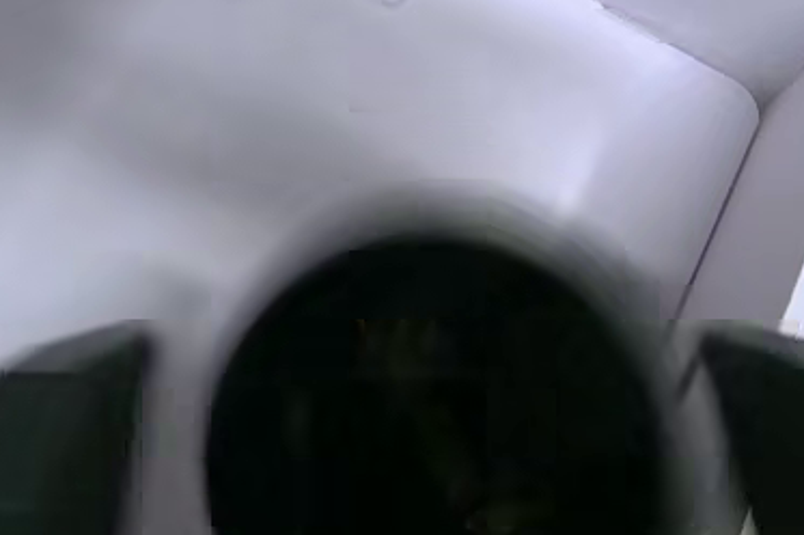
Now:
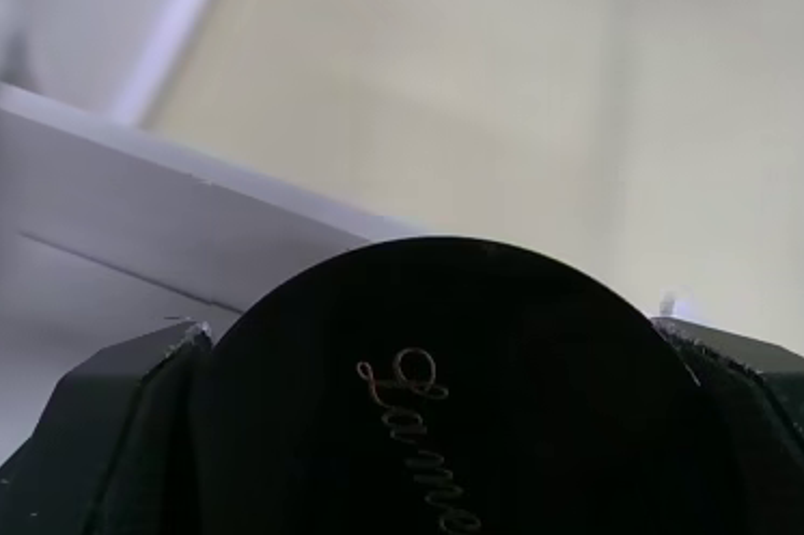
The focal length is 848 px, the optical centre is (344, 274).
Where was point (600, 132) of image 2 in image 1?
out of view
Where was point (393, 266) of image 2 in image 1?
moved
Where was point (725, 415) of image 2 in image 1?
on the gripper
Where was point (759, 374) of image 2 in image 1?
on the gripper
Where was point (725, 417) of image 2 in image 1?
on the gripper
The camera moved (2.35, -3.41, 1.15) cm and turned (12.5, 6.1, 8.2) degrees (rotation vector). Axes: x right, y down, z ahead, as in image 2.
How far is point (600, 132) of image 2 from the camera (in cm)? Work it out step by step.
In image 1: out of view, so can't triangulate
Depth ≈ 22.3 cm
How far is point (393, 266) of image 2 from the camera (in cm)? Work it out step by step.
In image 1: it moved, so can't triangulate
Depth ≈ 8.2 cm
